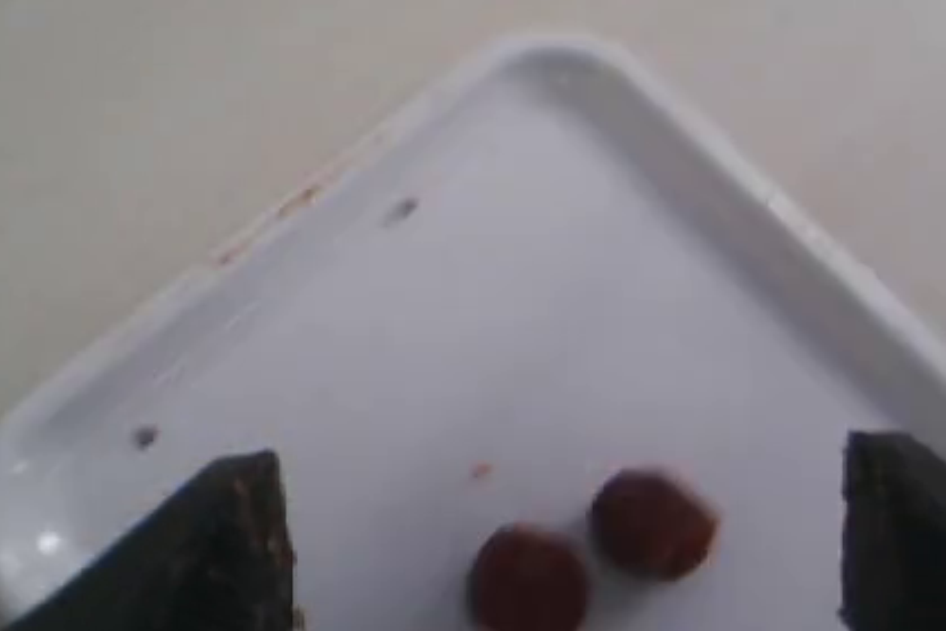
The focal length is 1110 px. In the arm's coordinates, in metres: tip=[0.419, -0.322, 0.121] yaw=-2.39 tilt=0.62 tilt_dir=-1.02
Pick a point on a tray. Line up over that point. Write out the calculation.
Tray: at (541, 289)
Spot straight below the gripper: (465, 514)
Offset right in the image ≈ 0.018 m
Offset up in the image ≈ 0.054 m
Image right, in the arm's axes = (cos(yaw), sin(yaw)) = (cos(-2.39), sin(-2.39)) = (-0.731, -0.683)
Image up, in the arm's axes = (-sin(yaw), cos(yaw)) = (0.683, -0.731)
Move = offset right × image right + offset up × image up = 0.018 × (-0.731, -0.683) + 0.054 × (0.683, -0.731) = (0.024, -0.052) m
New position = tip + move = (0.419, -0.322) + (0.024, -0.052) = (0.443, -0.374) m
Distance to move = √(0.024² + (-0.052)²) = 0.057 m
Lined up to begin with (within 0.02 m)? 0.057 ≥ 0.02, so no
